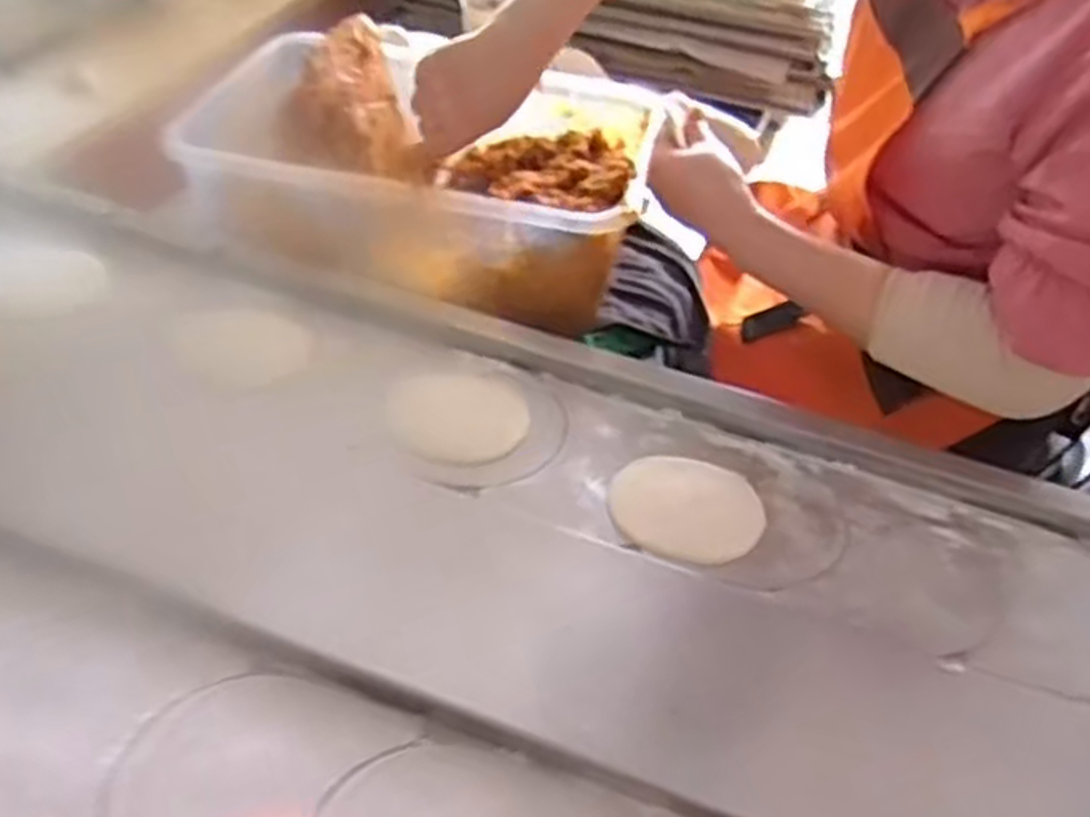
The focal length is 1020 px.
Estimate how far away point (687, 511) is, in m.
0.667
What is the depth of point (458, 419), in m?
0.706
